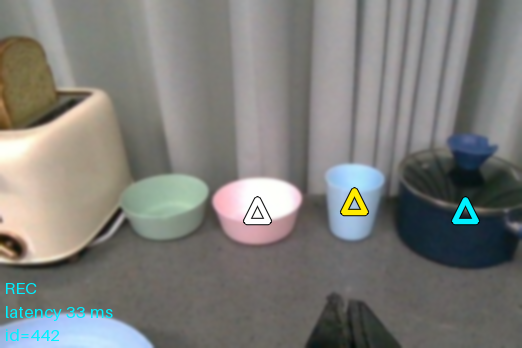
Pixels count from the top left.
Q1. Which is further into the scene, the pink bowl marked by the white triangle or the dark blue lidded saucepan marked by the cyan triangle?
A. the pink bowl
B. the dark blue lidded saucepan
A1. A. the pink bowl

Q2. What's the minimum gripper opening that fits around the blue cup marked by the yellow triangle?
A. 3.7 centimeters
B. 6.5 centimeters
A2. B. 6.5 centimeters

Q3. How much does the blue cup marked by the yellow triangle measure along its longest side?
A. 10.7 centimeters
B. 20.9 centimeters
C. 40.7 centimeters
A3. A. 10.7 centimeters

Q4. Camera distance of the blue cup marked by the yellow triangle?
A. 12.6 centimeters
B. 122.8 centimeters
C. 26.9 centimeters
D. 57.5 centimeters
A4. D. 57.5 centimeters

